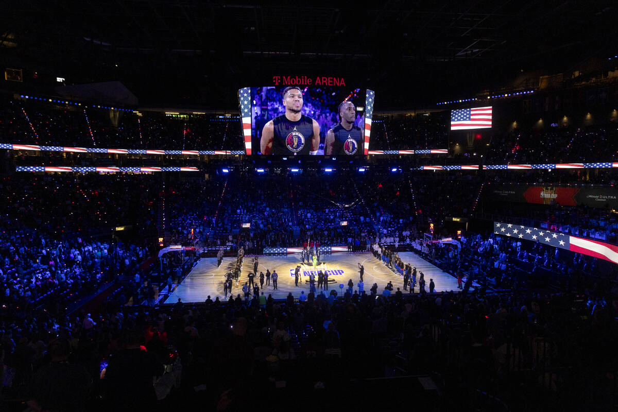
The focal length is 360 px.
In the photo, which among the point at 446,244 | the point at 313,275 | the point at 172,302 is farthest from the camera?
the point at 446,244

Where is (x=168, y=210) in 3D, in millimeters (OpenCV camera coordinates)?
(-12704, 395, 32062)

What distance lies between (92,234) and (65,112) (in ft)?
49.2

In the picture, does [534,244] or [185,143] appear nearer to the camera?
[534,244]

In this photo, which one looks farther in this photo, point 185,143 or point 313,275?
point 185,143

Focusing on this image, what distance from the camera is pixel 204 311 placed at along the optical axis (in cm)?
1091

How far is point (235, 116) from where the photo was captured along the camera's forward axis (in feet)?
136

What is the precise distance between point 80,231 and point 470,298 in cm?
2569

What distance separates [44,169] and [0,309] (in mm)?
20781

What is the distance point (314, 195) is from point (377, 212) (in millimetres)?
6741

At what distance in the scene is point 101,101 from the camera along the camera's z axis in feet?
108

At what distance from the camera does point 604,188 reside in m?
23.6

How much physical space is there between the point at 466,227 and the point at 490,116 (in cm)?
1001

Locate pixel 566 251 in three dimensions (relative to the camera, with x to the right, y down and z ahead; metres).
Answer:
(15.66, 2.74, 21.59)

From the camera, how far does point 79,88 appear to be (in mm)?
32000

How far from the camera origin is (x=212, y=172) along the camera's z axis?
3438 cm

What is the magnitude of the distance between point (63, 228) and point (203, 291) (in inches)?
516

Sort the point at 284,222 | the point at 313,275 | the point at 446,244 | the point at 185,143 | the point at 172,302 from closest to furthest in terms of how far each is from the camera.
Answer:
the point at 172,302
the point at 313,275
the point at 446,244
the point at 284,222
the point at 185,143

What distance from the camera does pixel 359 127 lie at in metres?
23.8

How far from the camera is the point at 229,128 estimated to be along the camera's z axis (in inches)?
1609

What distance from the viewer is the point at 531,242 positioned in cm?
2477

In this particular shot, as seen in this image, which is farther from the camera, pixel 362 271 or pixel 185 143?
pixel 185 143

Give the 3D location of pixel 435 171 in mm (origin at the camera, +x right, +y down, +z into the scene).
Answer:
(14430, -3893, 40406)
